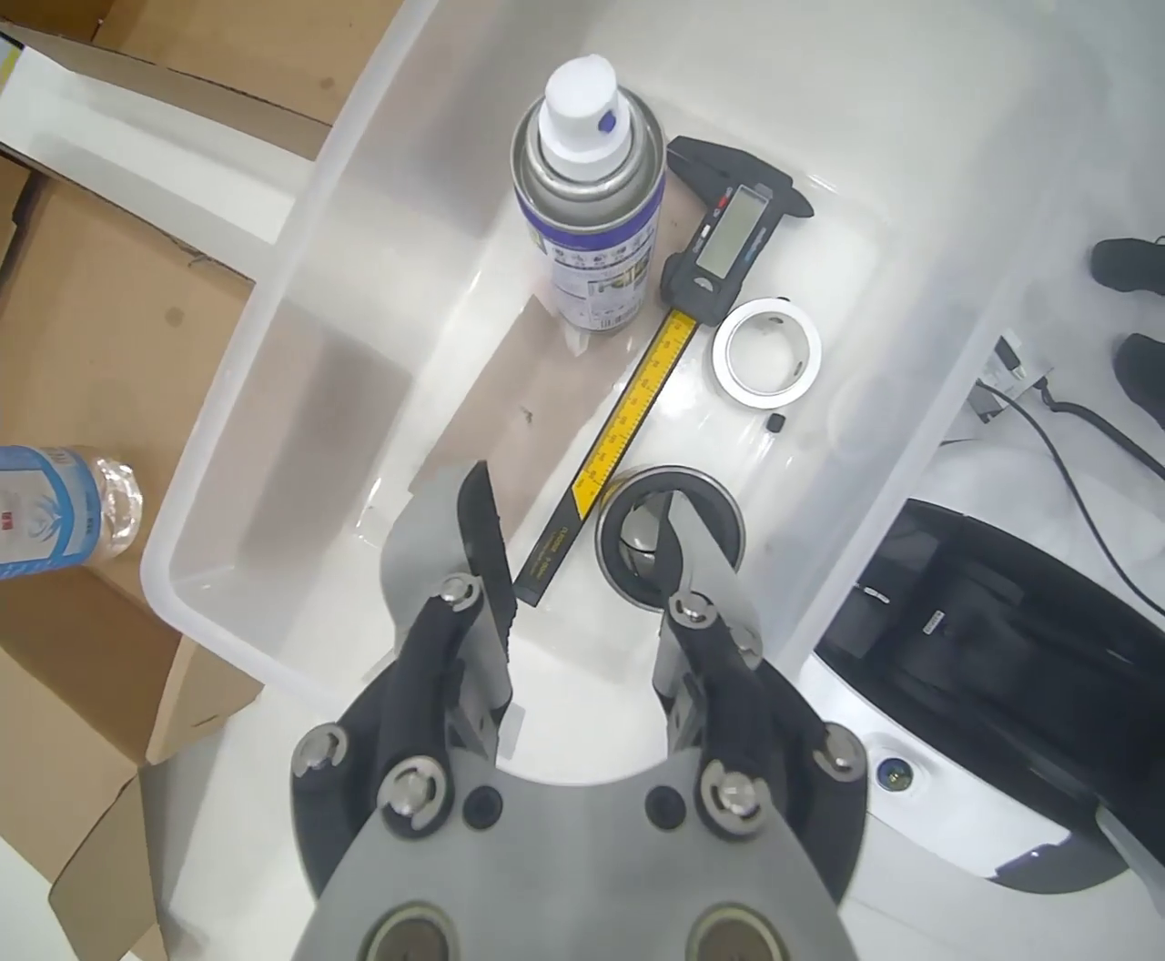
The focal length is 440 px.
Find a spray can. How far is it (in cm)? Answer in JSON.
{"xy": [593, 228], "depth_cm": 12.0}
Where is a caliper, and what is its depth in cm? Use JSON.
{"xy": [637, 382], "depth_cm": 20.6}
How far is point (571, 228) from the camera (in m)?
0.12
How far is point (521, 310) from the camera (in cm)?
21.5
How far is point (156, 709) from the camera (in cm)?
20.4
